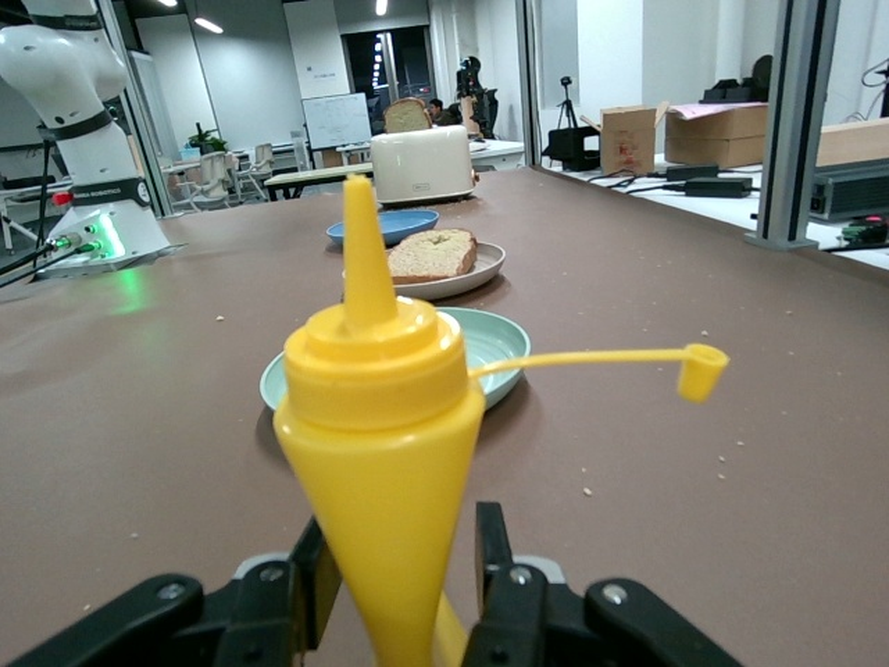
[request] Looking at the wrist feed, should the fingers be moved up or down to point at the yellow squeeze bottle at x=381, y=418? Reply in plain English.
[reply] It's up.
